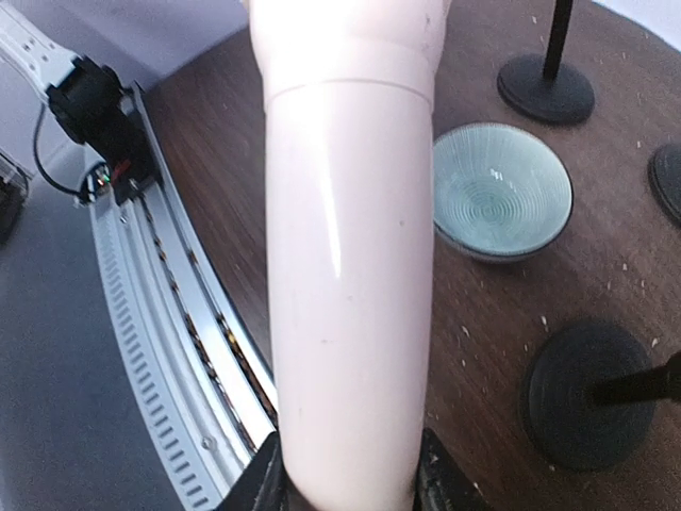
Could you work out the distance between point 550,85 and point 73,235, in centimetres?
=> Measured point to point, point 550,85 and point 73,235 are 60 centimetres apart.
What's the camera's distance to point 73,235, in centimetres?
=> From the lens, point 73,235 is about 39 centimetres away.
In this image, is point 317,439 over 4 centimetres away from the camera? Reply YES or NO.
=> YES
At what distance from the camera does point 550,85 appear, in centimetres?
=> Measured from the camera, point 550,85 is 31 centimetres away.
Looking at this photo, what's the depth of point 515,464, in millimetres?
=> The depth of point 515,464 is 197 millimetres.
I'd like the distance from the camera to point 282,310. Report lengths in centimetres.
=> The z-distance from the camera to point 282,310 is 6 centimetres.
